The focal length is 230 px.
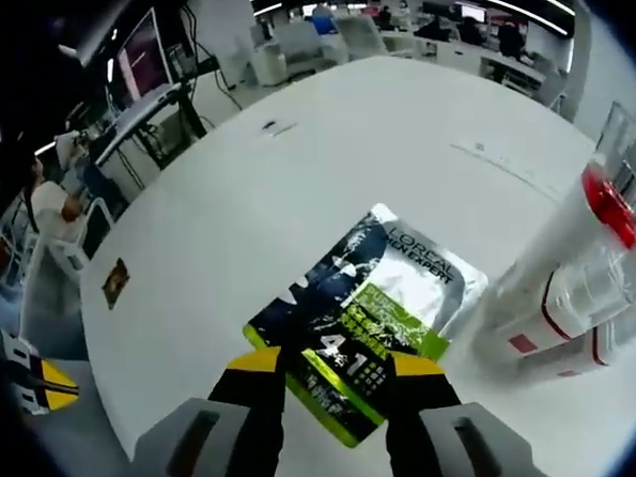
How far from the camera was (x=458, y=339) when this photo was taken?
12.6 centimetres

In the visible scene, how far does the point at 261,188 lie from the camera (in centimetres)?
25.5

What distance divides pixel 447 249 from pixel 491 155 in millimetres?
192

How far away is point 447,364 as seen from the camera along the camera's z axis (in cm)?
11.9

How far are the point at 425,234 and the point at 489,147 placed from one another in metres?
0.21

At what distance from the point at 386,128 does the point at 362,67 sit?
436 mm

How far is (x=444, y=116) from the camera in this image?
0.30 meters

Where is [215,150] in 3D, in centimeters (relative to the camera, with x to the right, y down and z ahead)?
(-18.3, -15.7, 35.1)

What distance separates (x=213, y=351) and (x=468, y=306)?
0.664 ft

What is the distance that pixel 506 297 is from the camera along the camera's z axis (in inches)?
3.76

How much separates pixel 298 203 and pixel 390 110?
0.811 feet

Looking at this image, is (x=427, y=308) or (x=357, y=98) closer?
(x=427, y=308)

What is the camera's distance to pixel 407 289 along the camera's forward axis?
0.15 meters

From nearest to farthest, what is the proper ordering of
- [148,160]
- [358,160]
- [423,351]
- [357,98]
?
[423,351]
[358,160]
[357,98]
[148,160]

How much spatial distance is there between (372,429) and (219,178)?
0.33 meters

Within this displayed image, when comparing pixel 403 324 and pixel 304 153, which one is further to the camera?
pixel 304 153

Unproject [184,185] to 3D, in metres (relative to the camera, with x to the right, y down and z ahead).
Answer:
(-0.212, -0.085, 0.307)

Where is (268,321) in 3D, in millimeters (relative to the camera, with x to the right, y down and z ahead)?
(-37, 61, 156)

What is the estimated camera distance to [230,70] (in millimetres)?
2875

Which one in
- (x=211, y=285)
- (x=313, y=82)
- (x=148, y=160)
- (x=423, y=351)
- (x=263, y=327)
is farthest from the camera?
(x=148, y=160)

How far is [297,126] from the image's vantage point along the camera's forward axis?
0.33 metres

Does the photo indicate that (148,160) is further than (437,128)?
Yes

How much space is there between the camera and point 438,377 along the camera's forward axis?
72 mm
